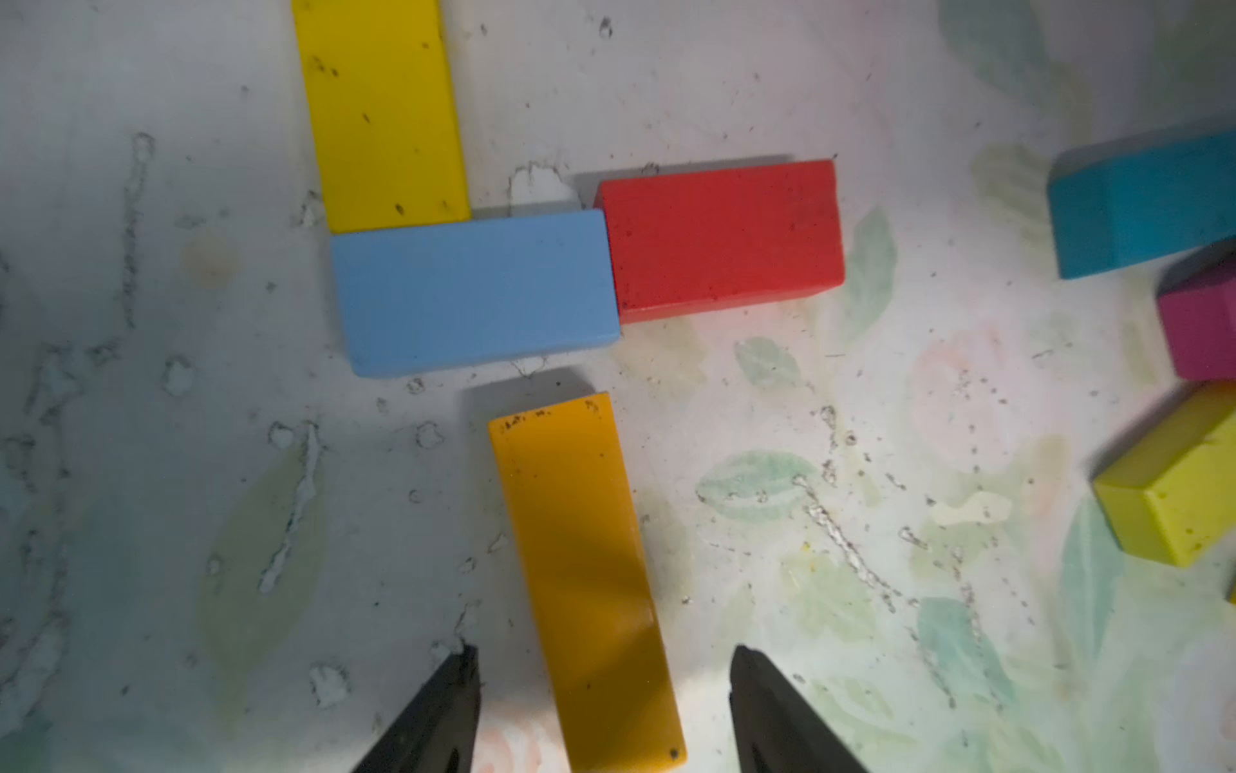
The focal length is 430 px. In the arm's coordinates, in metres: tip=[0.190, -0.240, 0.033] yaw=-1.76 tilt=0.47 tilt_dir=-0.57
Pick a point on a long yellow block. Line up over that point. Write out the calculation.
Long yellow block: at (382, 113)
Spot straight below the gripper: (607, 646)
Gap right in the image ≈ -0.046 m
Gap up in the image ≈ 0.107 m
Image right, in the arm's axes = (cos(yaw), sin(yaw)) = (cos(-1.76), sin(-1.76)) = (-0.188, -0.982)
Image up, in the arm's axes = (-sin(yaw), cos(yaw)) = (0.982, -0.188)
Move = gap right * image right + gap up * image up = -0.046 * (-0.188, -0.982) + 0.107 * (0.982, -0.188) = (0.114, 0.025) m
Target = tip + move = (0.190, -0.240) + (0.114, 0.025) = (0.304, -0.215) m
Length of the move = sqrt(0.114^2 + 0.025^2) = 0.117 m
Lined up before the move (within 0.02 m)? 0.117 >= 0.02, so no
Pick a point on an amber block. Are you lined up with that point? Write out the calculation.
Amber block: at (582, 569)
Spot straight below the gripper: (607, 646)
Gap right in the image ≈ -0.005 m
Gap up in the image ≈ 0.016 m
Image right, in the arm's axes = (cos(yaw), sin(yaw)) = (cos(-1.76), sin(-1.76)) = (-0.188, -0.982)
Image up, in the arm's axes = (-sin(yaw), cos(yaw)) = (0.982, -0.188)
Move = gap right * image right + gap up * image up = -0.005 * (-0.188, -0.982) + 0.016 * (0.982, -0.188) = (0.017, 0.002) m
Target = tip + move = (0.190, -0.240) + (0.017, 0.002) = (0.207, -0.238) m
Length of the move = sqrt(0.017^2 + 0.002^2) = 0.017 m
Lined up (within 0.02 m)? 0.017 < 0.02, so yes
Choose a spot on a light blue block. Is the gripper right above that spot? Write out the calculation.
Light blue block: at (474, 292)
Spot straight below the gripper: (607, 646)
Gap right in the image ≈ -0.028 m
Gap up in the image ≈ 0.073 m
Image right, in the arm's axes = (cos(yaw), sin(yaw)) = (cos(-1.76), sin(-1.76)) = (-0.188, -0.982)
Image up, in the arm's axes = (-sin(yaw), cos(yaw)) = (0.982, -0.188)
Move = gap right * image right + gap up * image up = -0.028 * (-0.188, -0.982) + 0.073 * (0.982, -0.188) = (0.077, 0.014) m
Target = tip + move = (0.190, -0.240) + (0.077, 0.014) = (0.267, -0.226) m
Length of the move = sqrt(0.077^2 + 0.014^2) = 0.078 m
Lined up (within 0.02 m)? 0.078 >= 0.02, so no
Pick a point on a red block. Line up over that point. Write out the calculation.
Red block: at (725, 238)
Spot straight below the gripper: (607, 646)
Gap right in the image ≈ 0.029 m
Gap up in the image ≈ 0.086 m
Image right, in the arm's axes = (cos(yaw), sin(yaw)) = (cos(-1.76), sin(-1.76)) = (-0.188, -0.982)
Image up, in the arm's axes = (-sin(yaw), cos(yaw)) = (0.982, -0.188)
Move = gap right * image right + gap up * image up = 0.029 * (-0.188, -0.982) + 0.086 * (0.982, -0.188) = (0.079, -0.045) m
Target = tip + move = (0.190, -0.240) + (0.079, -0.045) = (0.269, -0.285) m
Length of the move = sqrt(0.079^2 + (-0.045)^2) = 0.091 m
Lined up before the move (within 0.02 m)? 0.091 >= 0.02, so no
